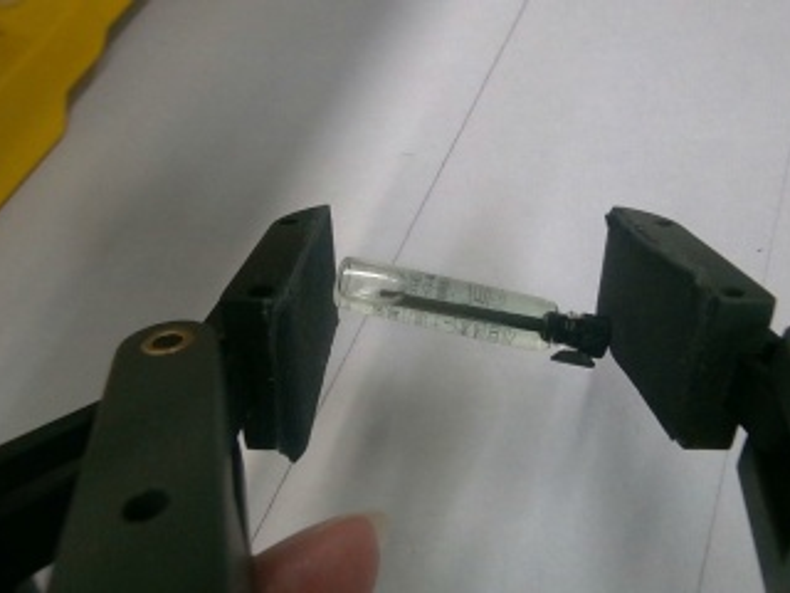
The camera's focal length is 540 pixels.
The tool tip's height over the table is 1.2 inches.
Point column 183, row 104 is 0.0 inches above the table.
